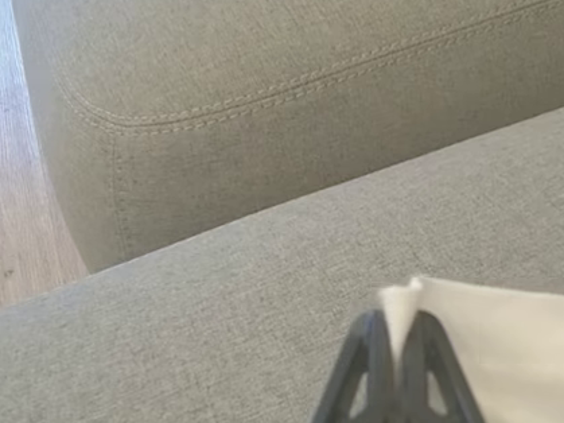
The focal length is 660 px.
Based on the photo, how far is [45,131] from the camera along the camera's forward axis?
0.44m

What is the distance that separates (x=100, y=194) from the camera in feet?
1.33

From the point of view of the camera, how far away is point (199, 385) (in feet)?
0.69

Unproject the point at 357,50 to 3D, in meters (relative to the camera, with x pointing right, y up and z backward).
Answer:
(0.044, 0.092, -0.388)

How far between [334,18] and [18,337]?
0.25 meters

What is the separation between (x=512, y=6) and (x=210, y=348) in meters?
0.29

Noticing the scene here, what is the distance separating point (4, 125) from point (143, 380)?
0.87 meters

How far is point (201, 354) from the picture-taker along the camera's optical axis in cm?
22.1

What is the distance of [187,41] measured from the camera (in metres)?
0.40

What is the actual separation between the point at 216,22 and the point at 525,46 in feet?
0.61

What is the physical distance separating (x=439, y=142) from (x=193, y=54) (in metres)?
0.15

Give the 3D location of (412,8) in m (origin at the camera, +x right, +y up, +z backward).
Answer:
(0.078, 0.120, -0.396)

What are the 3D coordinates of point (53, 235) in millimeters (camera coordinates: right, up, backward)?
(-266, -30, -830)

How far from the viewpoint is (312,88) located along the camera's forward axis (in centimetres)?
38.3

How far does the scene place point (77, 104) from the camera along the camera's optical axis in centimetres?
41.2

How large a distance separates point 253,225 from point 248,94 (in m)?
0.12

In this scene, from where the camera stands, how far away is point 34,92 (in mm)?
468

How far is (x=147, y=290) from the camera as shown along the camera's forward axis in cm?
26.0
